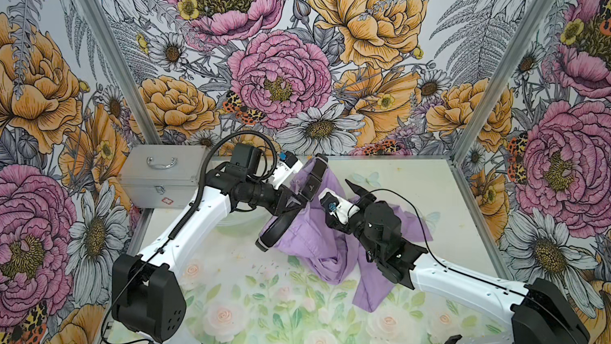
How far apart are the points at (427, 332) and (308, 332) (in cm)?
31.5
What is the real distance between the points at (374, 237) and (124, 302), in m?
0.45
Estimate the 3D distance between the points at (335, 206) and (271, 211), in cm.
15.2
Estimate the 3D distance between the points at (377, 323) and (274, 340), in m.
0.28
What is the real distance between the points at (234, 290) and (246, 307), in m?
0.07
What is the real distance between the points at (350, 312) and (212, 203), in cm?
53.2
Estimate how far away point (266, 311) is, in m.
0.86
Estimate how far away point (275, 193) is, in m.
0.72
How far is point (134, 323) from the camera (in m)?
0.47
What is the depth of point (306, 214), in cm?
78.5
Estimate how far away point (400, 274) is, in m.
0.61
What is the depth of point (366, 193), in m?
0.73
